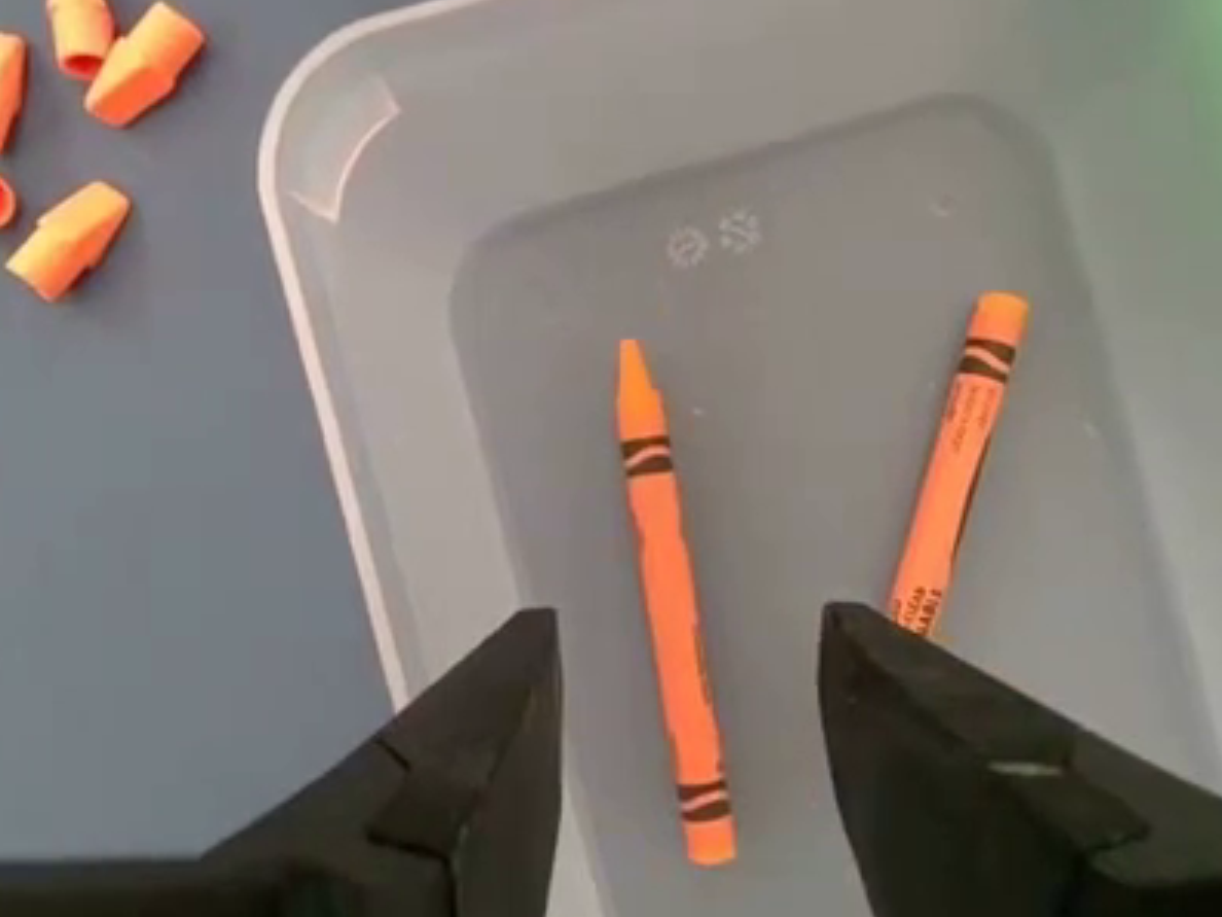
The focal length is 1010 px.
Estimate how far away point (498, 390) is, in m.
0.185
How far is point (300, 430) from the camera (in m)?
0.189
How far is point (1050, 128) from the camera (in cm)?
17.6
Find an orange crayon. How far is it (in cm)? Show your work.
Position in the image: (640, 406)
Opposite edges: (628, 340), (714, 861)
Size in pixels = √((714 − 628)² + (861 − 340)²) = 528 px
Real size ≈ 9.3 cm
Distance = focal length × real size ÷ size in pixels = 1010 × 9.3 ÷ 528 = 17.8 cm
